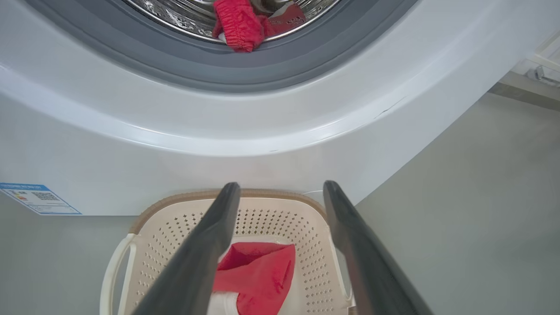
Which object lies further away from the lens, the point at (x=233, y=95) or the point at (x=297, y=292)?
the point at (x=297, y=292)
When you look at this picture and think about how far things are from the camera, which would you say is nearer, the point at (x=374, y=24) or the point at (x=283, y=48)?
the point at (x=374, y=24)
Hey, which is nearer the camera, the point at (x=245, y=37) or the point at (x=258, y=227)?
the point at (x=245, y=37)
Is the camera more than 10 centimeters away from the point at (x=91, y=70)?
yes
